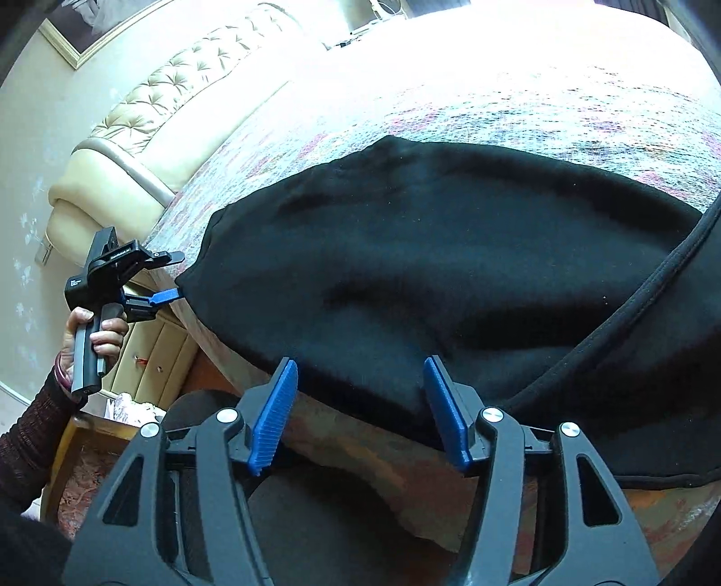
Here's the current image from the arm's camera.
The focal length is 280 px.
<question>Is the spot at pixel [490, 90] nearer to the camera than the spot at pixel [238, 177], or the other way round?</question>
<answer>spot at pixel [490, 90]</answer>
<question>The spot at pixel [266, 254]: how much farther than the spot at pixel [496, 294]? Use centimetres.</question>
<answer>13.1</answer>
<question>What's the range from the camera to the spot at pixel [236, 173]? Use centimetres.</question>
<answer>59.7</answer>
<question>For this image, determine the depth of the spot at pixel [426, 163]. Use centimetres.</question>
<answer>21.5</answer>
